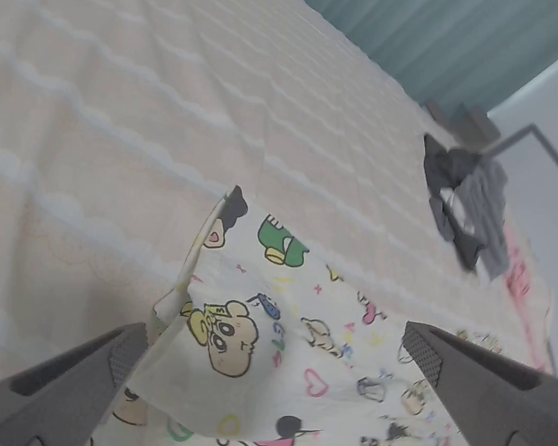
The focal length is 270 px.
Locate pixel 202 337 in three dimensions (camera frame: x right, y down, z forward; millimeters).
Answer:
(-36, 54, 122)

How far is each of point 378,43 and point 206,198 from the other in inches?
58.09

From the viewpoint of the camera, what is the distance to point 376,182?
41.5 centimetres

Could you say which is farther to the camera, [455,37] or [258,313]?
[455,37]

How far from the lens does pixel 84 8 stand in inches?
8.09

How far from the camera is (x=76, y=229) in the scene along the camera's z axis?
0.140m

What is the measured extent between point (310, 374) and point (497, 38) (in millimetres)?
1869

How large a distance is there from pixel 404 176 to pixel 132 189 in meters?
0.496

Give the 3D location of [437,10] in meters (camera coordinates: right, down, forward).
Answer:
(0.816, -1.049, 1.010)

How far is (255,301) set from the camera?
0.161 m

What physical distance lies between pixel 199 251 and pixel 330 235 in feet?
0.487

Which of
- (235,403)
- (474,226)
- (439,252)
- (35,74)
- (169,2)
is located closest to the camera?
(235,403)

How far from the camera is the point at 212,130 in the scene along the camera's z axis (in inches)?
9.69

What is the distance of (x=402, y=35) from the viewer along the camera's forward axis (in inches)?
45.37

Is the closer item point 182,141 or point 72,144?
point 72,144

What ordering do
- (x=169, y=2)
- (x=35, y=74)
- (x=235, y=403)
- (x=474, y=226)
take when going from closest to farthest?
(x=235, y=403), (x=35, y=74), (x=169, y=2), (x=474, y=226)

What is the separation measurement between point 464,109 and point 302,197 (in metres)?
1.852

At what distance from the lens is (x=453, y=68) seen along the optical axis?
126.4 centimetres

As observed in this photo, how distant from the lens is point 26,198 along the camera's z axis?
12.5cm

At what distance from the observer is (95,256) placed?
0.142 meters

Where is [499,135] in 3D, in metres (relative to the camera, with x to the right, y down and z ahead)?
(1.361, -0.503, 1.338)

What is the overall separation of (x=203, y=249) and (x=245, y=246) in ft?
0.110

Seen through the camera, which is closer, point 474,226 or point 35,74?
point 35,74
